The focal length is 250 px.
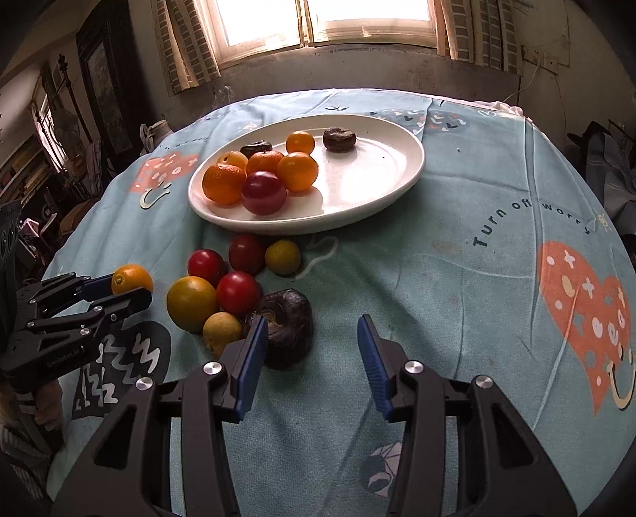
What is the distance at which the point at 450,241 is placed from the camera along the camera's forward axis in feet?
0.551

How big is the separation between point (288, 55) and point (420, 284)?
1.146 m

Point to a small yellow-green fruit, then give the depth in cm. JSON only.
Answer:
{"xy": [282, 257], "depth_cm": 16.9}

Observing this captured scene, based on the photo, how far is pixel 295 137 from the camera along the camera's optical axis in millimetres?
264

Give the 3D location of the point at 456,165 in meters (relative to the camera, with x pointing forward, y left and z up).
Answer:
(0.227, -0.158, 0.105)

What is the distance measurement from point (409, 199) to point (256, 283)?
0.152 meters

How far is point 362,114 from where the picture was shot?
1.108 feet

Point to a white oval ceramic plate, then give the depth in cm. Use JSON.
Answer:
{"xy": [370, 179], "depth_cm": 23.4}

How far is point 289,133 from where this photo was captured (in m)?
0.323

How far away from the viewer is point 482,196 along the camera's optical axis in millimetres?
189

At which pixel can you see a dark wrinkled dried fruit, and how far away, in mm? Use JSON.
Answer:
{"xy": [284, 332], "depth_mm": 130}

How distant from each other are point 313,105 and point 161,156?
1.123 feet

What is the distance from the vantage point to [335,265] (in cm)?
17.6

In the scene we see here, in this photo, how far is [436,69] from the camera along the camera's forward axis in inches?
26.50

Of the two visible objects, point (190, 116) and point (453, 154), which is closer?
point (453, 154)

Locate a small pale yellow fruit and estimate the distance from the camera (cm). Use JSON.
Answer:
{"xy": [222, 331], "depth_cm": 13.4}

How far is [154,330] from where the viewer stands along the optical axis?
0.163 m

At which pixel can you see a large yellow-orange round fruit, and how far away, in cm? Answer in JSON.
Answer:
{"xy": [192, 303], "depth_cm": 14.2}

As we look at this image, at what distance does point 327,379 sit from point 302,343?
2.5 centimetres

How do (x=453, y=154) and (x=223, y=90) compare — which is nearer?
(x=453, y=154)

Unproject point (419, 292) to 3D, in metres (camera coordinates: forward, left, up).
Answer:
(0.146, -0.067, -0.021)

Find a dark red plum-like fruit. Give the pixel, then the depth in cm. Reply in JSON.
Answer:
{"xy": [263, 192], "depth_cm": 19.4}

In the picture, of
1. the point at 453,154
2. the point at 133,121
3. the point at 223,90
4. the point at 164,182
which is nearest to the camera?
the point at 453,154
